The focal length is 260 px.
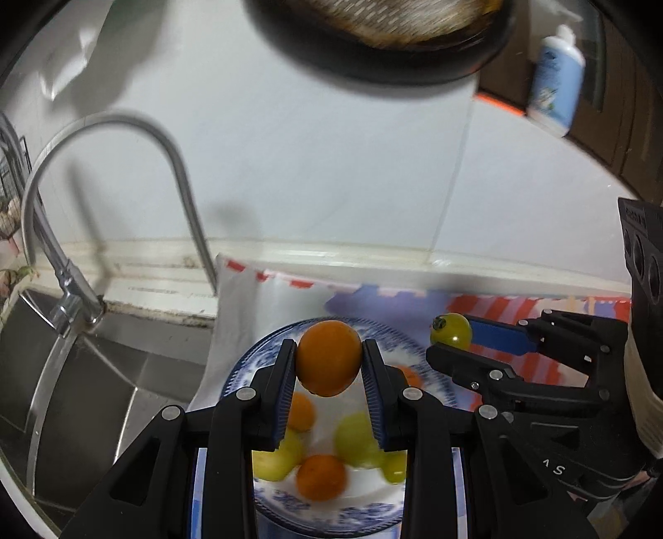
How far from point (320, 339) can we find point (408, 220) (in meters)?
0.203

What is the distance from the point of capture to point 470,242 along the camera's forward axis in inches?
10.85

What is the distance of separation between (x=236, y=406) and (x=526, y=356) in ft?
1.129

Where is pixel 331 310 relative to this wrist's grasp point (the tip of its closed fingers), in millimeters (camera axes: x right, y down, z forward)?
(4, -2, 162)

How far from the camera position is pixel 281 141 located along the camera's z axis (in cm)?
20.8

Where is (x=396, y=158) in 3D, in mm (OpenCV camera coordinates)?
(65, -117, 214)

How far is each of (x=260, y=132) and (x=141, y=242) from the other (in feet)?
0.800

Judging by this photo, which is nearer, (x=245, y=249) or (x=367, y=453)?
(x=367, y=453)

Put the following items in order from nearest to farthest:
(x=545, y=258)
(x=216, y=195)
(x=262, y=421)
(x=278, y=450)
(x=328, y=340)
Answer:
(x=262, y=421) < (x=328, y=340) < (x=278, y=450) < (x=216, y=195) < (x=545, y=258)

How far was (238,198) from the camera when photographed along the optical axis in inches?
9.92

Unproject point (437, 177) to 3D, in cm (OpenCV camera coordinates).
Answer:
(11.0, -10.5, 22.3)

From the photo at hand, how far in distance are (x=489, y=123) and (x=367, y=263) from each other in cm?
21.0

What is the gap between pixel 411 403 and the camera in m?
0.071

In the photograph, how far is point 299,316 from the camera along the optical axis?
278mm

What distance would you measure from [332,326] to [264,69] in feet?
0.699

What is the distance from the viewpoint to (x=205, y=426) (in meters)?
0.063

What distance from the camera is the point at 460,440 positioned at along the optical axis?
0.061 m

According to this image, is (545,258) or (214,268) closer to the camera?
(214,268)

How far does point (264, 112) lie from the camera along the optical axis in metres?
0.187

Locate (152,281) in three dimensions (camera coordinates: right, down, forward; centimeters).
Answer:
(-26.4, -0.1, 31.6)

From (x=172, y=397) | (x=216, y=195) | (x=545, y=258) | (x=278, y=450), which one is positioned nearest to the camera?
(x=278, y=450)

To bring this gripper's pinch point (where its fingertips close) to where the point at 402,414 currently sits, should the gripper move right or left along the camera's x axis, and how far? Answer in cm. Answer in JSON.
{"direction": "right", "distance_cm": 2.4}

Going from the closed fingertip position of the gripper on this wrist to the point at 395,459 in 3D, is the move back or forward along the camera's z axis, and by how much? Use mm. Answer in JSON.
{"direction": "forward", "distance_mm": 29}

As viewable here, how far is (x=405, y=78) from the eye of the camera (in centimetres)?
14.8

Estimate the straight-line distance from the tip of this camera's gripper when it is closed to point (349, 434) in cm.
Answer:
8.5

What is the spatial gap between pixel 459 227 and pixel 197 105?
30.8cm

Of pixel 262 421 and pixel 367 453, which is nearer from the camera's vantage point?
pixel 262 421
